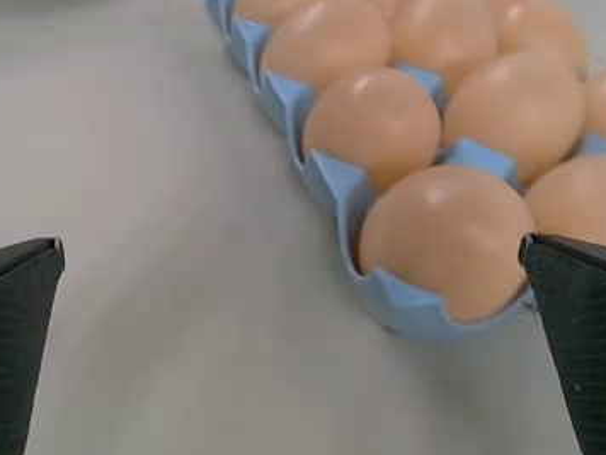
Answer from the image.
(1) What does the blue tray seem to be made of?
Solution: It seems to be made of plastic.
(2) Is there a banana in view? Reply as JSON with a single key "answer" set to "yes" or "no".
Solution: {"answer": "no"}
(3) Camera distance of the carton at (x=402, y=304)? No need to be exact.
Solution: 16 cm
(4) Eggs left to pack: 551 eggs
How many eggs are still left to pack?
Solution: There are 551 eggs left to pack.
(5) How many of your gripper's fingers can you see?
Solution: Two gripper fingers are visible.
